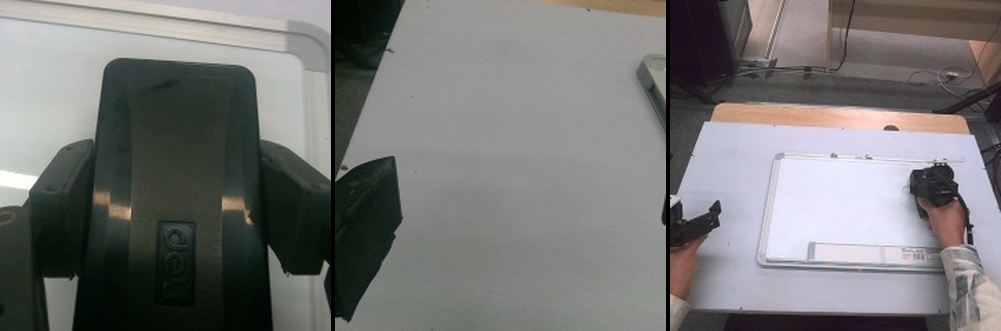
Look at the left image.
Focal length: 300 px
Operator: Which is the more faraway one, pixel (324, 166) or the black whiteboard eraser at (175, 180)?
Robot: pixel (324, 166)
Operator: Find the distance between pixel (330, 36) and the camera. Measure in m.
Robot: 0.145 meters
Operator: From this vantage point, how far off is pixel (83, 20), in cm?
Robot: 14.0 centimeters
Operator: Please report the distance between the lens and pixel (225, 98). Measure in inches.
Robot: 3.6 inches
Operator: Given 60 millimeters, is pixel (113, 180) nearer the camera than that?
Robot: no
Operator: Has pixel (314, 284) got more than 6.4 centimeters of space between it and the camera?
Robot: yes
